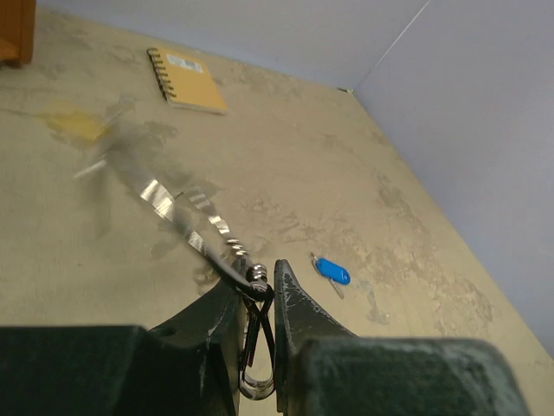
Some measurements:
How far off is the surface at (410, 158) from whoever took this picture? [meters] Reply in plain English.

The surface at (410, 158) sits 0.74 meters from the camera.

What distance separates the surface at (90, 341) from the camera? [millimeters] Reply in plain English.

Relative to the camera, the surface at (90, 341) sits at a depth of 33 millimeters.

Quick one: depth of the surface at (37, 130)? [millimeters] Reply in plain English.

From the viewpoint of this photo, the surface at (37, 130) is 286 millimeters away.

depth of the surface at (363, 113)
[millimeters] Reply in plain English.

The distance between the lens and the surface at (363, 113) is 758 millimeters.

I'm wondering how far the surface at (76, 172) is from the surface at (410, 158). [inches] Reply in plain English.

The distance separating the surface at (410, 158) and the surface at (76, 172) is roughly 26 inches.

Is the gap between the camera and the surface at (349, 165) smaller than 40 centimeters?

no

